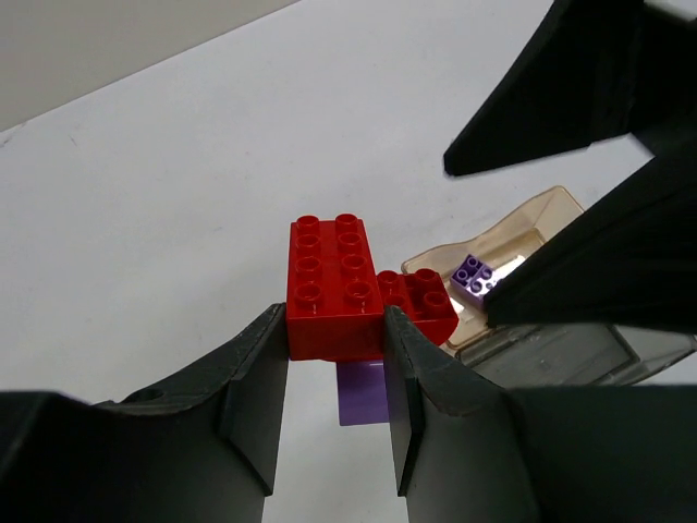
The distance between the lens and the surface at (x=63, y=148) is 49 cm.
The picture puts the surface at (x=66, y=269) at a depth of 43 cm.
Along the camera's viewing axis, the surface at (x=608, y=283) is 11 cm out.
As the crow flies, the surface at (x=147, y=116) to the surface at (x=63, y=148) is 10 cm.
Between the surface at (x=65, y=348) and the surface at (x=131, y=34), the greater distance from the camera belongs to the surface at (x=131, y=34).
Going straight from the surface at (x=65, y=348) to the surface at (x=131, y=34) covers 37 cm.
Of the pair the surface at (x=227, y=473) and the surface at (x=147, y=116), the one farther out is the surface at (x=147, y=116).
